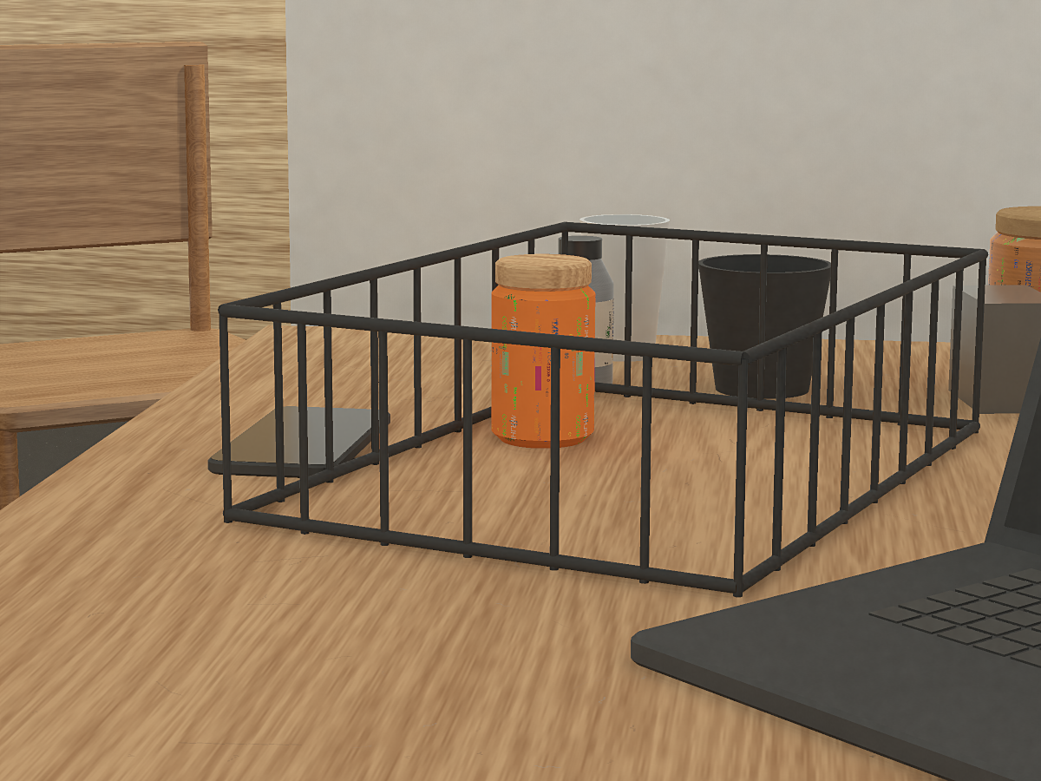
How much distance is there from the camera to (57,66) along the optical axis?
283.6cm

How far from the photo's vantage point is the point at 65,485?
3.974ft

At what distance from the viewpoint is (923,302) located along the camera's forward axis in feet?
5.884

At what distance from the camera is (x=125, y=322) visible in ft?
16.091

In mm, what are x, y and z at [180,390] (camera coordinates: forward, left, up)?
(1476, 231, 0)

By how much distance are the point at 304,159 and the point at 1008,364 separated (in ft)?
2.238

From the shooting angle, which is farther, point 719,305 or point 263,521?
point 719,305

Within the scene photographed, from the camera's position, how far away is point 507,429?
130.6 centimetres

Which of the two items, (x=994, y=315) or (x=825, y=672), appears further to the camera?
(x=994, y=315)

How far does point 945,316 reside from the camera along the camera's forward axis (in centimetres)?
179.3

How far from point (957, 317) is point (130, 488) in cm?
49.2

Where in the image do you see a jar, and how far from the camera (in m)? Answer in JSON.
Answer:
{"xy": [526, 370], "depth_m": 1.292}

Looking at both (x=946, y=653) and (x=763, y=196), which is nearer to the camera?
(x=946, y=653)

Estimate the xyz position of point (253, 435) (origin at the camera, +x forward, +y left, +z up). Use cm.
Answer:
(130.1, 15.9, -2.7)

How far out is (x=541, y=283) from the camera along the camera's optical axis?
128.3 cm

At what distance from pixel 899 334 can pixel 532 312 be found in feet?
1.971

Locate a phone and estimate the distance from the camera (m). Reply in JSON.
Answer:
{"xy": [261, 443], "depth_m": 1.281}

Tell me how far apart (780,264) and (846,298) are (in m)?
0.309

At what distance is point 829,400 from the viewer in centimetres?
139.1
